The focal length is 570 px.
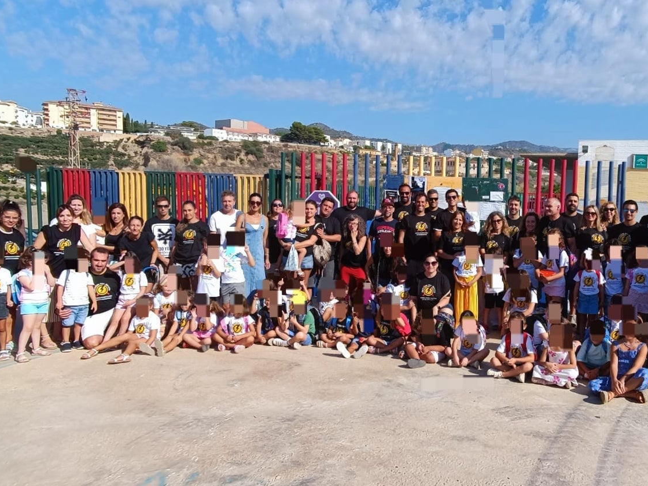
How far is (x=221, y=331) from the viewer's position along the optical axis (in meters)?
6.66

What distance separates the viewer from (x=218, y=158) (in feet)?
175

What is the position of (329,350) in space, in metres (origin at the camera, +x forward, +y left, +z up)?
(6.67, -0.06, -1.25)

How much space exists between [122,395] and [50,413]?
2.03 feet

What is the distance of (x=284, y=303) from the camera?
6890mm

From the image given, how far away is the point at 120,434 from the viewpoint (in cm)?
435

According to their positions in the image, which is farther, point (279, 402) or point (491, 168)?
point (491, 168)

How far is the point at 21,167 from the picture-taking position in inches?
377

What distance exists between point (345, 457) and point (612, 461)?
5.96 ft

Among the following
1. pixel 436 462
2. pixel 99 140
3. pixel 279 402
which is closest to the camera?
pixel 436 462

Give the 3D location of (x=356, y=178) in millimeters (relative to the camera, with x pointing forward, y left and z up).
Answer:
(9587, -546, 1078)

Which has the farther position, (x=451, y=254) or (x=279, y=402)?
(x=451, y=254)

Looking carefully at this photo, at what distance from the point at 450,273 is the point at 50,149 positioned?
6280 cm

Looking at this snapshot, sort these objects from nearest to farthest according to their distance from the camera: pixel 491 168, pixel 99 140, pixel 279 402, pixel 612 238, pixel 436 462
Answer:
pixel 436 462 → pixel 279 402 → pixel 612 238 → pixel 491 168 → pixel 99 140

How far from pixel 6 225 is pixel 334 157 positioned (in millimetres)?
5034

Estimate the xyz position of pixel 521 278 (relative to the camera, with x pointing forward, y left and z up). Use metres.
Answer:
(6.21, -2.13, -0.38)

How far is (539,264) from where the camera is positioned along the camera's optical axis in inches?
253

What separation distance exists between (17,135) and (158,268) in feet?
228

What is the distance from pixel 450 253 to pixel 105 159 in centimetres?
5502

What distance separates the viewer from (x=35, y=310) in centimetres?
627

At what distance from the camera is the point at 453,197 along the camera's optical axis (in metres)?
6.85

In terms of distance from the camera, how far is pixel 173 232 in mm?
7168

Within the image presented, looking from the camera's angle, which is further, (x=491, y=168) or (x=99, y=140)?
(x=99, y=140)
